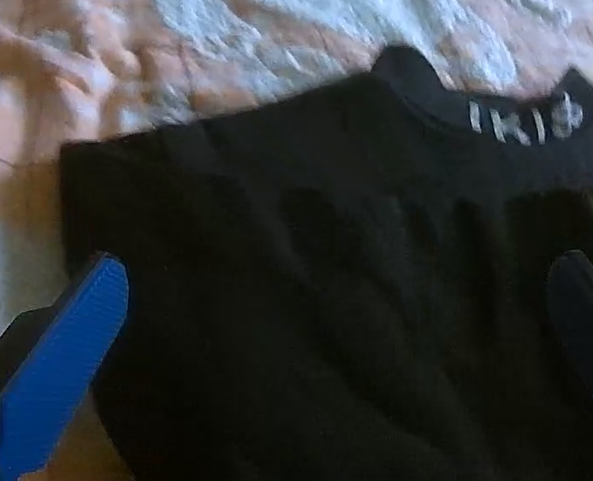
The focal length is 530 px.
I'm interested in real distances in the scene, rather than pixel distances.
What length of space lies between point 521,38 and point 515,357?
240 millimetres

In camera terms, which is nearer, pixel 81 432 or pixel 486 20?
pixel 81 432

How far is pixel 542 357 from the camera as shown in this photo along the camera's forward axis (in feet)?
0.582

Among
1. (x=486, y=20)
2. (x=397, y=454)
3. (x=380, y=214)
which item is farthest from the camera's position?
(x=486, y=20)

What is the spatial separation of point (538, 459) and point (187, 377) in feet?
0.378

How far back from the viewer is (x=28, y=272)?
0.169 m

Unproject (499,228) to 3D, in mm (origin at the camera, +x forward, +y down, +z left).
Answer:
(210, -3, -84)

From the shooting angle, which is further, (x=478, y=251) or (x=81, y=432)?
(x=478, y=251)

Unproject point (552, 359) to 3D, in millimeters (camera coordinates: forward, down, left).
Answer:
(178, 49, -93)

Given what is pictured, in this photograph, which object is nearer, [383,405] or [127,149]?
[383,405]

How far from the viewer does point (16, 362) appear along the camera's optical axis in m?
0.074

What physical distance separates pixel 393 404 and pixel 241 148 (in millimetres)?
109

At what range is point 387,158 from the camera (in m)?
0.214

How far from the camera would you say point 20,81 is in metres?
0.196

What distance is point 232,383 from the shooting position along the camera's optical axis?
15.3 centimetres

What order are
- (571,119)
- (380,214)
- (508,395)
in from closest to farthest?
(508,395) < (380,214) < (571,119)

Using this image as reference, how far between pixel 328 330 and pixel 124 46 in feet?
0.536

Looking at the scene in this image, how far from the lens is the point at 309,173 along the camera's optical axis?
0.201m

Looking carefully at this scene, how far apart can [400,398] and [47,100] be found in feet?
0.570

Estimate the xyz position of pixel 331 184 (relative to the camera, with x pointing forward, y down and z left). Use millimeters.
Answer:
(201, -22, -13)

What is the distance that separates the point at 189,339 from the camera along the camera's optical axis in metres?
0.156

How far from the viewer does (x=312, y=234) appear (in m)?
0.184

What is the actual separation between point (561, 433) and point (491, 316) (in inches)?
2.06
